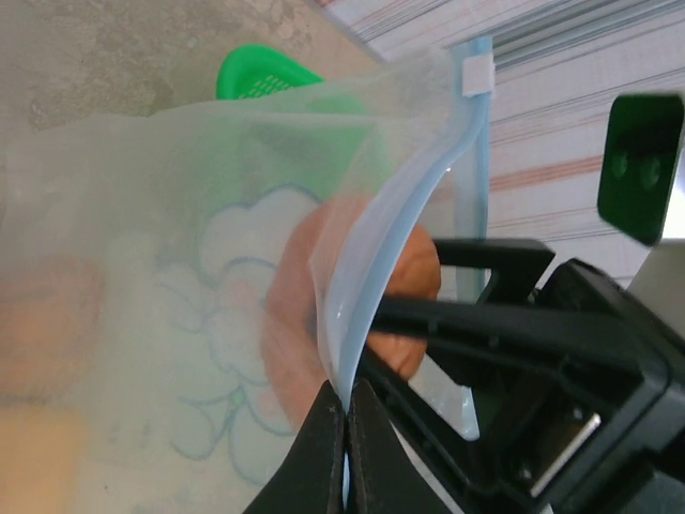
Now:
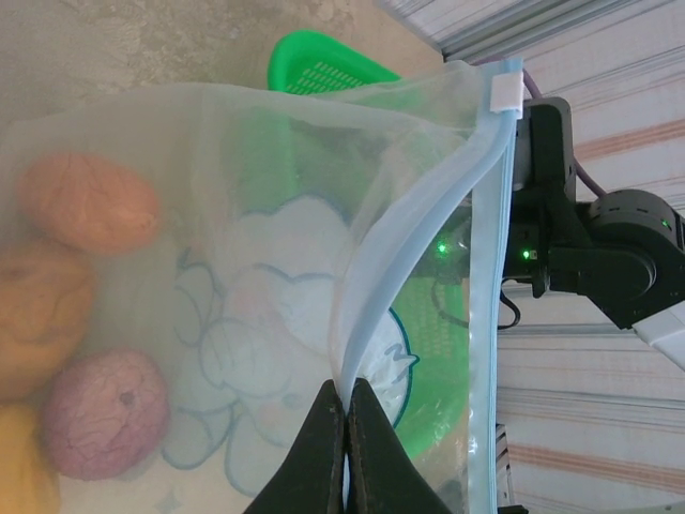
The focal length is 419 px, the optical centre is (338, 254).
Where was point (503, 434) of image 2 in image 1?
hidden
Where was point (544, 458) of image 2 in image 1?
hidden
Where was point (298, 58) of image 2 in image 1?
[248, 70]
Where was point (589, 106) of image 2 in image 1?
[528, 137]
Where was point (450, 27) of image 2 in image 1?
[406, 55]
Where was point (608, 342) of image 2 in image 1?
hidden
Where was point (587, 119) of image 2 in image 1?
[526, 148]
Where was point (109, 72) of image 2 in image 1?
[62, 67]
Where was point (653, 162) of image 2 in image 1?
[581, 191]
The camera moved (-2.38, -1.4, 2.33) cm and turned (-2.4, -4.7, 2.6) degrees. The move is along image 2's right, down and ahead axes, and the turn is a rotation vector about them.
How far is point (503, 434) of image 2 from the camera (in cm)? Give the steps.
Same point in image 1: hidden, so can't triangulate
Depth ≈ 77.8 cm
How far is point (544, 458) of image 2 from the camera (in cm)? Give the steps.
Same point in image 1: hidden, so can't triangulate
Depth ≈ 73.9 cm
